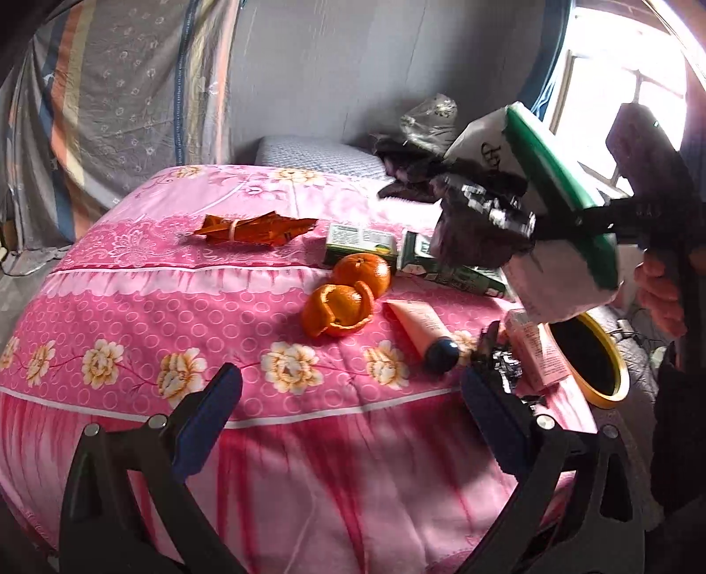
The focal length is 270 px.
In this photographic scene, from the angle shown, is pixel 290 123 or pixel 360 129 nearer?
pixel 290 123

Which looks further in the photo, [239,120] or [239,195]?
[239,120]

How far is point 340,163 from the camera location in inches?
49.47

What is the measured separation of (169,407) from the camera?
0.482 ft

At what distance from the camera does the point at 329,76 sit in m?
1.482

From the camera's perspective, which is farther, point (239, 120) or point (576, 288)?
point (239, 120)

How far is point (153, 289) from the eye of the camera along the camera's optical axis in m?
0.227

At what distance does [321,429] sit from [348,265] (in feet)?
0.560

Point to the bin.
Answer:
[617,375]

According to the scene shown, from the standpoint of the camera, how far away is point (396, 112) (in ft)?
5.908

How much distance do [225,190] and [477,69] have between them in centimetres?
250.9

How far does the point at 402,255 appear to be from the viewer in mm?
332

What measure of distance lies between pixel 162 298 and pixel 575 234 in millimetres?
356

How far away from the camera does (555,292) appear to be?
0.161 metres

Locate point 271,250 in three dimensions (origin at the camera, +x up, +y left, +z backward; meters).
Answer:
(0.047, 0.105, -0.335)

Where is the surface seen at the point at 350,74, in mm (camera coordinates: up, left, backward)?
(1517, 21, -1507)

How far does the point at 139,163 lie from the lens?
3.217 feet

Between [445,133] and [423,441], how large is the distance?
85.23 inches
